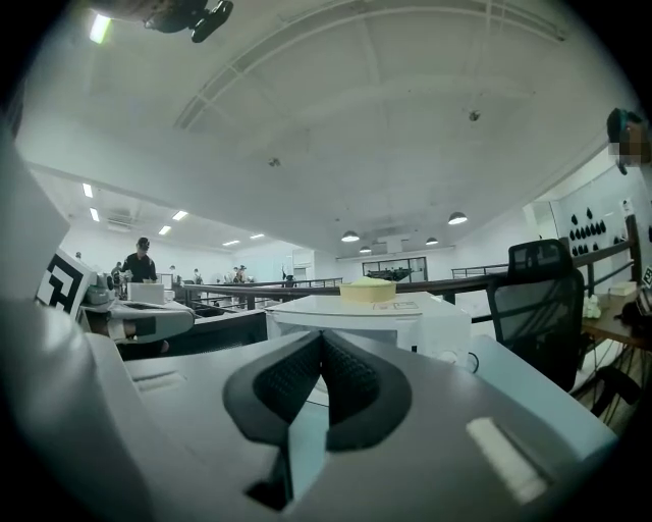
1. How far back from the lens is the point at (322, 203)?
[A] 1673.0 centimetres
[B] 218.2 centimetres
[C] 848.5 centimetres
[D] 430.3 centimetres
D
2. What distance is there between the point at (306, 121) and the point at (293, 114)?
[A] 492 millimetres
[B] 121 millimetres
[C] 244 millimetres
C
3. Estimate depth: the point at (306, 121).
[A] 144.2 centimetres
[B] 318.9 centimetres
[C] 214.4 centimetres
C
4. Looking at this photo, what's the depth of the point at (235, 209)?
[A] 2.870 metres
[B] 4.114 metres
A
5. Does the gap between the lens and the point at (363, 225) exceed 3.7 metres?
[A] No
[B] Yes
B
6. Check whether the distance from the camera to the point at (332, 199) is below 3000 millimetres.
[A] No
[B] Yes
A
